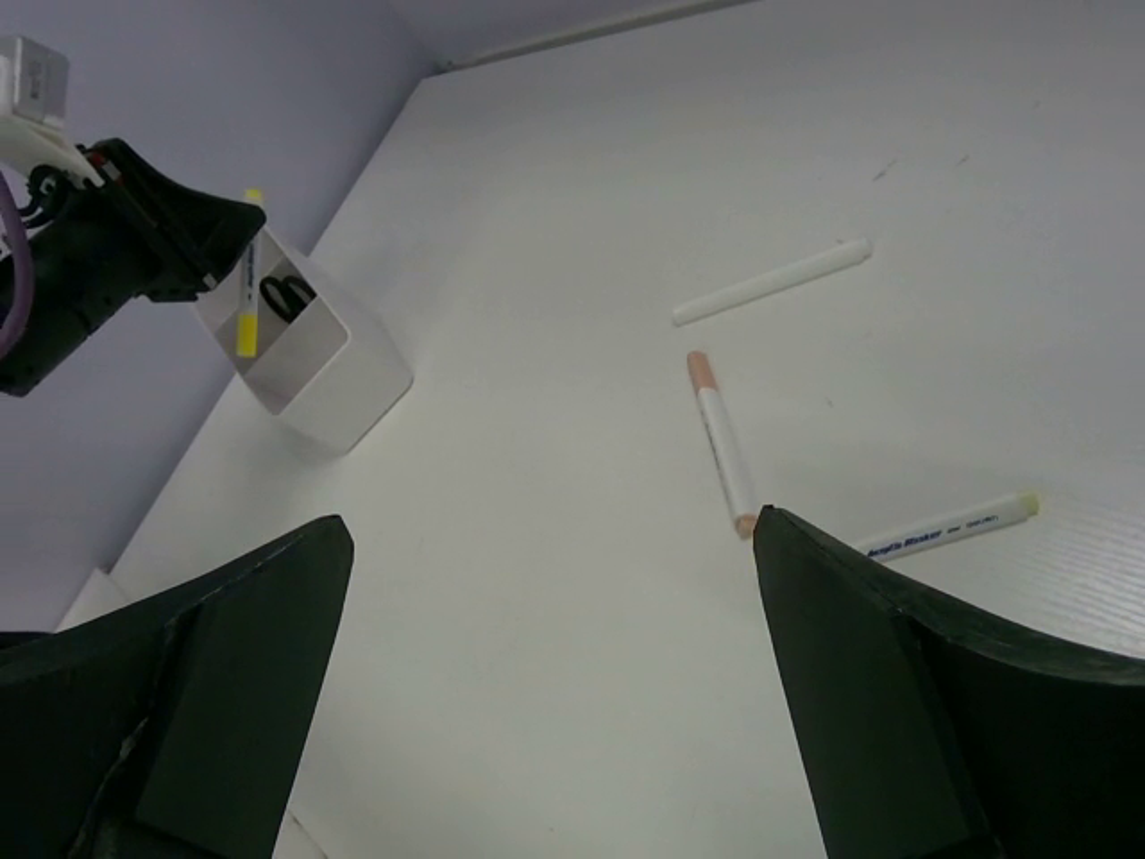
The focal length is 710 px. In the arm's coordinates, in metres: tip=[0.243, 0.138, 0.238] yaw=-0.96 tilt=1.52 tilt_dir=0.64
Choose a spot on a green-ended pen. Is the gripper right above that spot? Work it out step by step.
Green-ended pen: pixel (949, 527)
Spot straight below the gripper: (838, 734)
Offset right in the image ≈ 0.067 m
Offset up in the image ≈ 0.075 m
Image right, in the arm's axes = (cos(yaw), sin(yaw)) = (cos(-0.96), sin(-0.96)) = (0.574, -0.819)
Image up, in the arm's axes = (-sin(yaw), cos(yaw)) = (0.819, 0.574)
Move = offset right * image right + offset up * image up = 0.067 * (0.574, -0.819) + 0.075 * (0.819, 0.574) = (0.100, -0.012) m
Target = tip + move = (0.243, 0.138) + (0.100, -0.012) = (0.343, 0.126) m
Length of the move = sqrt(0.100^2 + (-0.012)^2) = 0.101 m
Lined up (within 0.02 m)? 0.101 >= 0.02, so no
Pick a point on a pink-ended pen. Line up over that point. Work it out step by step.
Pink-ended pen: pixel (720, 446)
Spot straight below the gripper: (838, 734)
Offset right in the image ≈ -0.027 m
Offset up in the image ≈ 0.150 m
Image right, in the arm's axes = (cos(yaw), sin(yaw)) = (cos(-0.96), sin(-0.96)) = (0.574, -0.819)
Image up, in the arm's axes = (-sin(yaw), cos(yaw)) = (0.819, 0.574)
Move = offset right * image right + offset up * image up = -0.027 * (0.574, -0.819) + 0.150 * (0.819, 0.574) = (0.107, 0.108) m
Target = tip + move = (0.243, 0.138) + (0.107, 0.108) = (0.350, 0.246) m
Length of the move = sqrt(0.107^2 + 0.108^2) = 0.152 m
Lined up to begin with (within 0.02 m)? 0.152 >= 0.02, so no
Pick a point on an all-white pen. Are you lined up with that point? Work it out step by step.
All-white pen: pixel (773, 285)
Spot straight below the gripper: (838, 734)
Offset right in the image ≈ 0.023 m, ignoring height (the point only appears left of the landing spot because of the viewpoint)
Offset up in the image ≈ 0.245 m
Image right, in the arm's axes = (cos(yaw), sin(yaw)) = (cos(-0.96), sin(-0.96)) = (0.574, -0.819)
Image up, in the arm's axes = (-sin(yaw), cos(yaw)) = (0.819, 0.574)
Move = offset right * image right + offset up * image up = 0.023 * (0.574, -0.819) + 0.245 * (0.819, 0.574) = (0.214, 0.122) m
Target = tip + move = (0.243, 0.138) + (0.214, 0.122) = (0.457, 0.260) m
Length of the move = sqrt(0.214^2 + 0.122^2) = 0.246 m
Lined up (within 0.02 m)? 0.246 >= 0.02, so no
